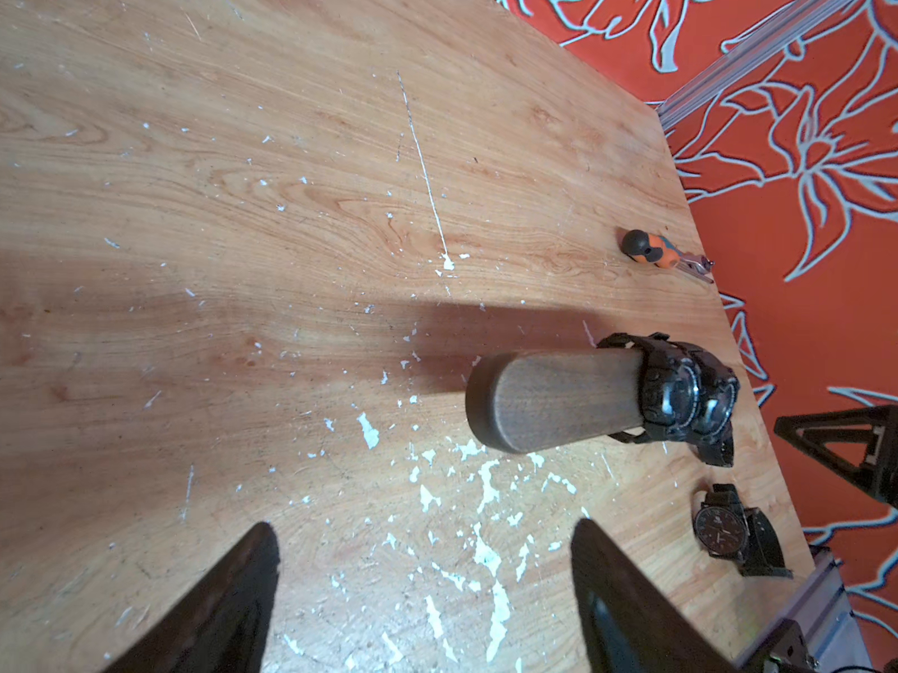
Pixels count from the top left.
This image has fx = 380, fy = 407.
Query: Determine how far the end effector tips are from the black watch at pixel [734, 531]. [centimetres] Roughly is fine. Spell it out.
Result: Forty-two centimetres
